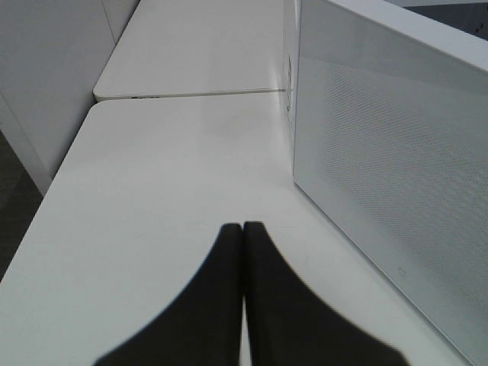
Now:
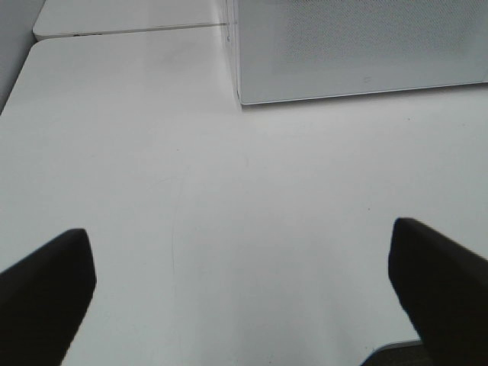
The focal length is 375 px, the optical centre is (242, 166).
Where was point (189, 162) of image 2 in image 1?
hidden
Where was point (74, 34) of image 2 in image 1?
[132, 96]
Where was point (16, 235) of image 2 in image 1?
[51, 327]
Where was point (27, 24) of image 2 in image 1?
[88, 85]
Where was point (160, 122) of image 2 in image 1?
[212, 199]
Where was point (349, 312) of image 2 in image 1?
out of view
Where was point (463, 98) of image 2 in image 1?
out of view
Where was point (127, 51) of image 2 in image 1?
[183, 116]
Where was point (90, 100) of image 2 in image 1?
[142, 169]
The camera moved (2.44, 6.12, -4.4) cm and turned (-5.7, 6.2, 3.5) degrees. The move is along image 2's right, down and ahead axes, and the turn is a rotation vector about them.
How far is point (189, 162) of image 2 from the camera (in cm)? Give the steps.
Same point in image 1: hidden, so can't triangulate
Depth by eye ≈ 48.8 cm
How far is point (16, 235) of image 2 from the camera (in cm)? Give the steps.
Same point in image 1: (51, 327)
Lens distortion: small
Corrected for the turn = (51, 327) rotated by (5.7, -6.2, -3.5) degrees = (15, 305)
Parallax in y = 305 - 235 = 70 px
Pixels from centre = 305 - 166 = 139 px
Depth = (focal length * move down - pixels from centre * move ahead) / parallax = (375 * 6.12 - 139 * (-4.4)) / 70 = (2295 - (-611.6)) / 70 = 2906.6 / 70 = 41.5 cm
